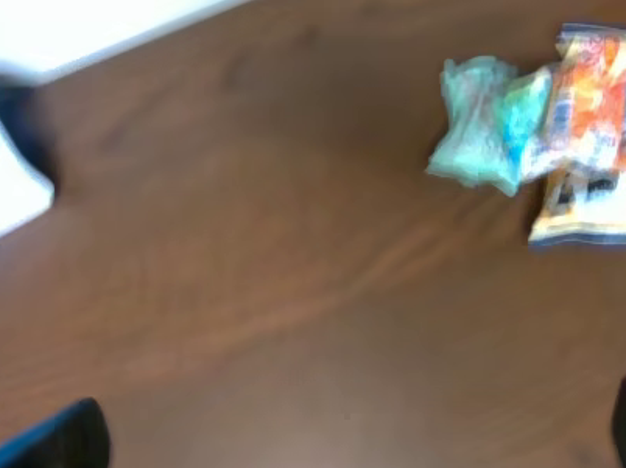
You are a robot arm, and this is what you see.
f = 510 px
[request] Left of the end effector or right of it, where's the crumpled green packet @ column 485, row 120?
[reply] Right.
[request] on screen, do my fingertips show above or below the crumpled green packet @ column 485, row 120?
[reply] Below.
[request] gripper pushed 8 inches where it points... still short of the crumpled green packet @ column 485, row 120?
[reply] Yes.
